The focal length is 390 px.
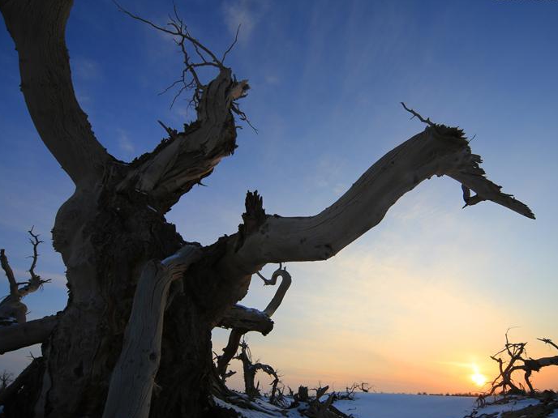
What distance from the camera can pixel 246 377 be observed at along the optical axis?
928 cm

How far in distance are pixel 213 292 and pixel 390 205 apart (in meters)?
2.45

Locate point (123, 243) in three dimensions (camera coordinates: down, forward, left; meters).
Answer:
(0.39, 4.50, 1.75)

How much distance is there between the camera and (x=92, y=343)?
417 cm

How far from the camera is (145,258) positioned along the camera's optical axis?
449 centimetres

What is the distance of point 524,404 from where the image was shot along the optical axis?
379 inches

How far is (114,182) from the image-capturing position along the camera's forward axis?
498 cm

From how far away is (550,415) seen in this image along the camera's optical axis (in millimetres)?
8148

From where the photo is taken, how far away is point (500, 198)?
11.2ft

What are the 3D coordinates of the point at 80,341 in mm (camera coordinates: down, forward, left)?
(1407, 4212, 2088)

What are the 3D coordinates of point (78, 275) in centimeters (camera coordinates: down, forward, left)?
(76, 452, 226)

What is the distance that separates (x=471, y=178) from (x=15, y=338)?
5.51 meters

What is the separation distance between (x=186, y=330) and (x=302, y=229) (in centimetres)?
194

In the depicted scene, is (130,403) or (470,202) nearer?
(130,403)

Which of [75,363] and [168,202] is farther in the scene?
[168,202]

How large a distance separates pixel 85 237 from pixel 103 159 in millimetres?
1184

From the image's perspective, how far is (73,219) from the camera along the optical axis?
4840 mm

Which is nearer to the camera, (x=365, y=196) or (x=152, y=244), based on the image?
(x=365, y=196)

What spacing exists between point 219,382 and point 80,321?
140 inches

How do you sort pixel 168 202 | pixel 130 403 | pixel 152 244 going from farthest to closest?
pixel 168 202 → pixel 152 244 → pixel 130 403

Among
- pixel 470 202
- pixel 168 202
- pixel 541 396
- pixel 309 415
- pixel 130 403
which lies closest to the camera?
pixel 130 403

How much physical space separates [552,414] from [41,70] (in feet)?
37.8

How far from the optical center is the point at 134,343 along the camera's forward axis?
3.01m
